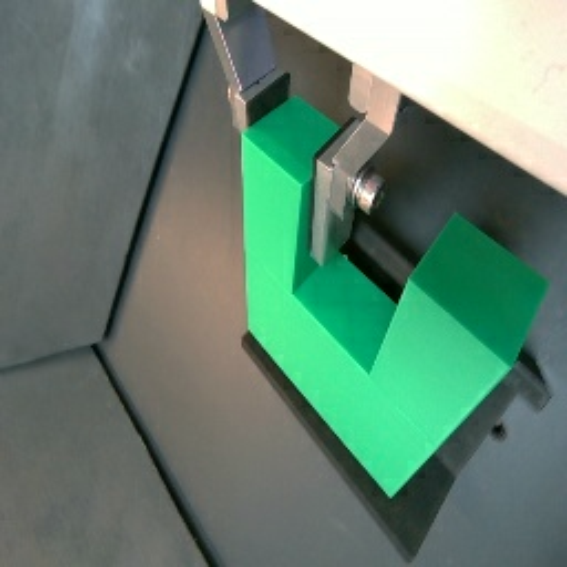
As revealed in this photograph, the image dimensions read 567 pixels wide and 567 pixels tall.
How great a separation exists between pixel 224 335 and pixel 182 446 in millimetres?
89

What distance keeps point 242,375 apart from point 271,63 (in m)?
0.169

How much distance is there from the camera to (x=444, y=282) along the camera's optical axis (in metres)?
0.097

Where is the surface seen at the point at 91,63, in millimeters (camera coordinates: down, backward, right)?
(-125, -258, -140)

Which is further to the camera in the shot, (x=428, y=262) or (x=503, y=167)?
(x=503, y=167)

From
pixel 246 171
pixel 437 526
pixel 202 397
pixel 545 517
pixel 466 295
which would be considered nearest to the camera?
pixel 466 295

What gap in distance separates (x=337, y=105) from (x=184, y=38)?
0.430ft

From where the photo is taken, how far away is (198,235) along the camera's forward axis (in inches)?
10.75

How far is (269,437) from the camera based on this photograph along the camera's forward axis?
9.56 inches

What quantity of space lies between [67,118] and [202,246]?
0.131 m

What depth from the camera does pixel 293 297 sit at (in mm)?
143

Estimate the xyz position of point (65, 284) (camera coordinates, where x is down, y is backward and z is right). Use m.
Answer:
(0.001, -0.313, -0.194)

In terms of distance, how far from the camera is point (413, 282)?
3.79 inches

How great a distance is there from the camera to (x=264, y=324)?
179mm

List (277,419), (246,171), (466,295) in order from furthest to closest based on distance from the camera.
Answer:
(277,419) → (246,171) → (466,295)

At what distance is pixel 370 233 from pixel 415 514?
0.104 m

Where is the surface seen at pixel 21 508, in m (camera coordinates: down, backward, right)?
(0.143, -0.290, -0.217)

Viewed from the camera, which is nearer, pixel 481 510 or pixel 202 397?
pixel 481 510

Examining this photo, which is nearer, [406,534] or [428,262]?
[428,262]

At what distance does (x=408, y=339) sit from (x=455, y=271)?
21mm

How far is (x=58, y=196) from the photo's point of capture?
28.8cm

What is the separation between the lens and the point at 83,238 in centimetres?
30.1

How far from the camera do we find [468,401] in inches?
3.92
